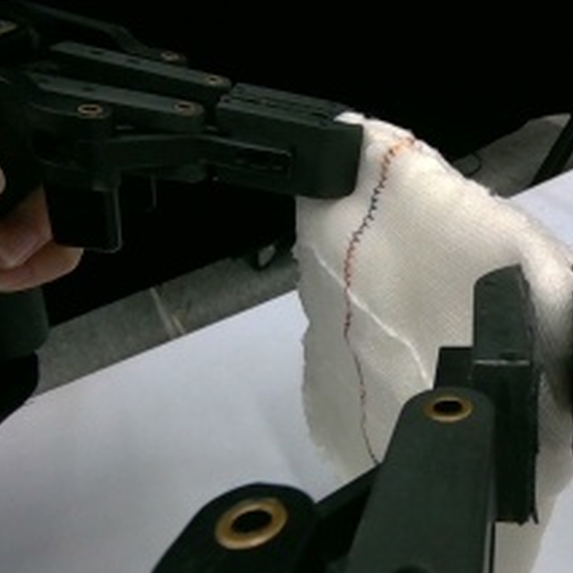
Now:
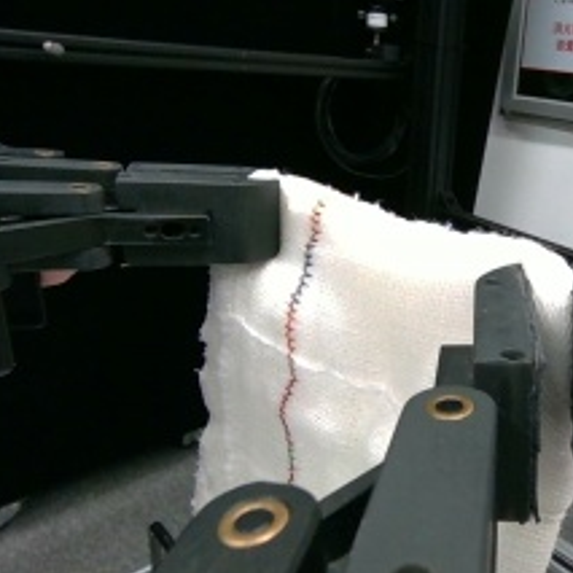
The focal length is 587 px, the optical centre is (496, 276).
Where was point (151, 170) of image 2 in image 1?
moved
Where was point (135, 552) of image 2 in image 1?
hidden
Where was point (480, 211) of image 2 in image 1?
out of view
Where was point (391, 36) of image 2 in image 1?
out of view
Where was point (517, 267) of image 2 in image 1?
moved
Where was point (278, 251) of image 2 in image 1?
moved
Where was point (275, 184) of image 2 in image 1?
moved
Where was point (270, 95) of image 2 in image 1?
out of view
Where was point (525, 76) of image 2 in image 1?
out of view
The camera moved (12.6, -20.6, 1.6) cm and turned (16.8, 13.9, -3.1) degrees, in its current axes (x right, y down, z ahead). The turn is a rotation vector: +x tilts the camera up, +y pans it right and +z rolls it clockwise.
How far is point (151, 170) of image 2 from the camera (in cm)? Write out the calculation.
Match in image 1: it moved, so can't triangulate
Estimated depth ≈ 16.0 cm
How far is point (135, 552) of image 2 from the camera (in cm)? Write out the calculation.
Match in image 1: hidden, so can't triangulate
Estimated depth ≈ 127.3 cm
